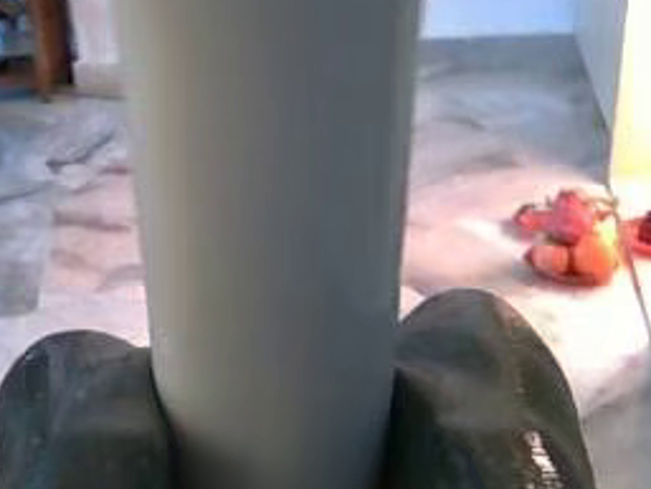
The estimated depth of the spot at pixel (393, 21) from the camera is 69 mm.
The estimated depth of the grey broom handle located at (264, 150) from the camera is 69 mm.
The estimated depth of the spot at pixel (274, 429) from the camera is 81 mm.
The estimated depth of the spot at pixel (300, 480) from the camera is 84 mm.
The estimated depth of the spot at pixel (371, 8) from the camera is 67 mm.
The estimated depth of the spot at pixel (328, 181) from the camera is 72 mm.
